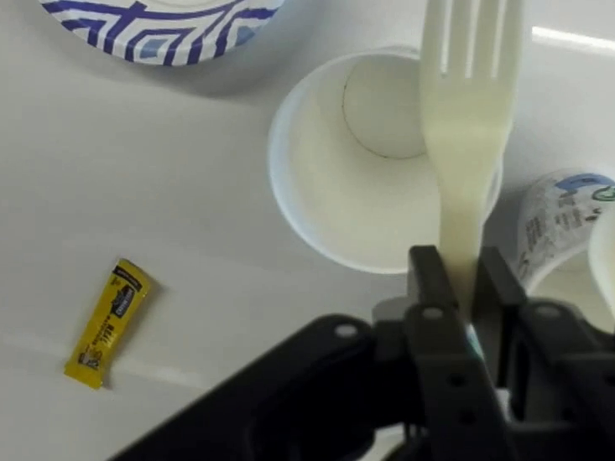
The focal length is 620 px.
Which one is closer up, the cream plastic fork at x=469, y=110 or the paper cup at x=344, y=199? Answer in JSON. -> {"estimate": "cream plastic fork"}
Which one is closer up, point x=498, y=33 or point x=190, y=240? Answer in JSON. -> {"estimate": "point x=498, y=33"}
Which one is closer up, point x=133, y=385 or point x=572, y=165? Answer in JSON. -> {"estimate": "point x=572, y=165"}
For this image, determine the depth of point x=127, y=157. Measure in mm. Roughly is fine. Answer in JSON. -> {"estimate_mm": 373}
